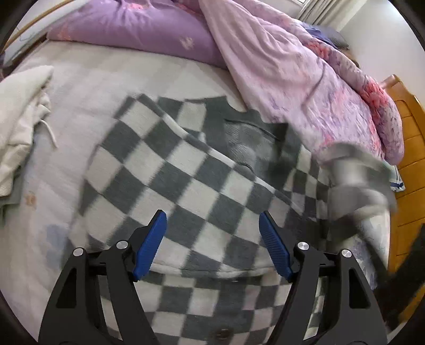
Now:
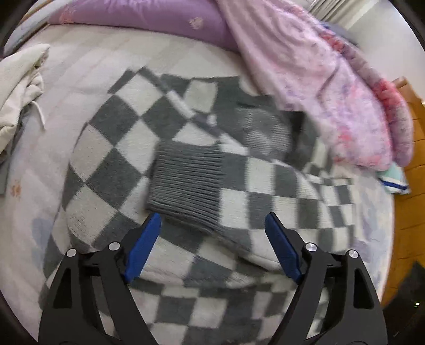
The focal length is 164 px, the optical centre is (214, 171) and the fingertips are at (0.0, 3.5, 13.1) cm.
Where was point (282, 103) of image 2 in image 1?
[267, 116]
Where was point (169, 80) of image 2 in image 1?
[164, 103]
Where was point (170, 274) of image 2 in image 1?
[169, 265]
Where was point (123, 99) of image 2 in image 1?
[127, 124]
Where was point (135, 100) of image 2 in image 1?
[137, 124]
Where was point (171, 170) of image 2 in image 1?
[169, 182]
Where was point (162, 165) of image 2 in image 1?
[161, 178]
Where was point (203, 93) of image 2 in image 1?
[194, 114]
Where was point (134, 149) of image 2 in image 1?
[138, 165]
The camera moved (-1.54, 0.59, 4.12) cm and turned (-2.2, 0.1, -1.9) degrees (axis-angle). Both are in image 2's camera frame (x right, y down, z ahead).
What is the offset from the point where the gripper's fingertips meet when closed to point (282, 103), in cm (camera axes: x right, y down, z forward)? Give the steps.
Match in image 1: (267, 116)
Lens distortion: too large to triangulate
Depth by eye ≈ 27.9 cm
Right of the camera ≈ 13.2 cm
Down from the camera ≈ -13.2 cm
From the fingertips = (right, down, depth) − fingertips = (13.2, -13.2, 27.9) − (0.0, 3.5, 13.1) = (13.2, -16.7, 14.8) cm
Between the fingers? no
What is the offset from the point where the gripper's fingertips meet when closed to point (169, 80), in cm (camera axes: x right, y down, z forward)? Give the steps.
Match in image 1: (164, 103)
Lens distortion: too large to triangulate
Depth by eye ≈ 22.3 cm
Right of the camera ≈ -7.1 cm
Down from the camera ≈ -14.4 cm
From the fingertips = (right, down, depth) − fingertips = (-7.1, -14.4, 22.3) − (0.0, 3.5, 13.1) = (-7.1, -17.9, 9.2) cm
Between the fingers? no
